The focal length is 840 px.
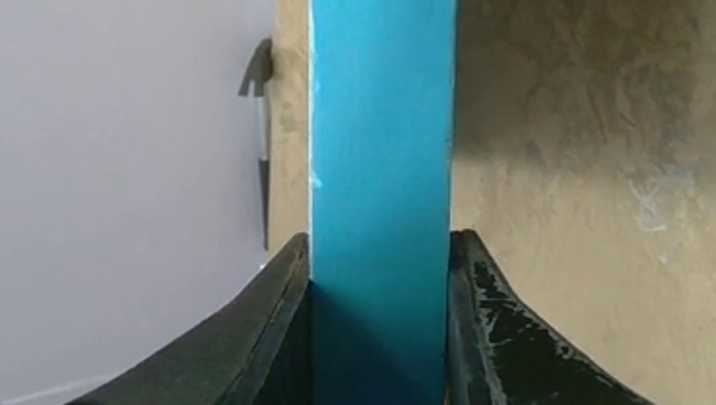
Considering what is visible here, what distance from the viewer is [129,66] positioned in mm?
579

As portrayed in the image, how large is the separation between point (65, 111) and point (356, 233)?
0.498m

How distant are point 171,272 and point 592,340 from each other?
37.0 centimetres

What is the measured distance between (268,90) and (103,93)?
0.372 ft

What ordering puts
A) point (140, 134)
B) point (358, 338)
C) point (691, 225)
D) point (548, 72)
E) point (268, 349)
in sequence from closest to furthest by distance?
point (268, 349)
point (358, 338)
point (691, 225)
point (548, 72)
point (140, 134)

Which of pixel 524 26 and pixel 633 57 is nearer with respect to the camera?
pixel 633 57

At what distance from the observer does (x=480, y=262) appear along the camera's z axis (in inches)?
4.97

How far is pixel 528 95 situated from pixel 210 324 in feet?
1.007

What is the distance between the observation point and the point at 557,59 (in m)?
0.366

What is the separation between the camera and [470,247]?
13.5 cm

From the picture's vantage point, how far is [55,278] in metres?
0.611

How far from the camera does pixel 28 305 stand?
0.608m

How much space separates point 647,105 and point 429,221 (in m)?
0.245

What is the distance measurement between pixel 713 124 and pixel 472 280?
0.740 feet

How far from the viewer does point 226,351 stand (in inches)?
3.71

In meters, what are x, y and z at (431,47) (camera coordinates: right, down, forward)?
(0.010, -0.020, 0.107)

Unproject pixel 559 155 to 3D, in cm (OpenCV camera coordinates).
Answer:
(9.3, -2.2, 37.8)

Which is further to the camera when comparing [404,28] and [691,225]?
[691,225]

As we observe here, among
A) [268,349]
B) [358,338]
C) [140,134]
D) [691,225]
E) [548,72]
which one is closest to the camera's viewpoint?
[268,349]

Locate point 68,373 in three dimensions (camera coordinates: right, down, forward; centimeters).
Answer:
(-20.9, 12.3, 64.6)

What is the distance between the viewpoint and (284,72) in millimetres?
591

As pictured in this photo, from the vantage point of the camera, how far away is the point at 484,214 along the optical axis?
1.417 ft

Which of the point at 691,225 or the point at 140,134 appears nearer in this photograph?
the point at 691,225
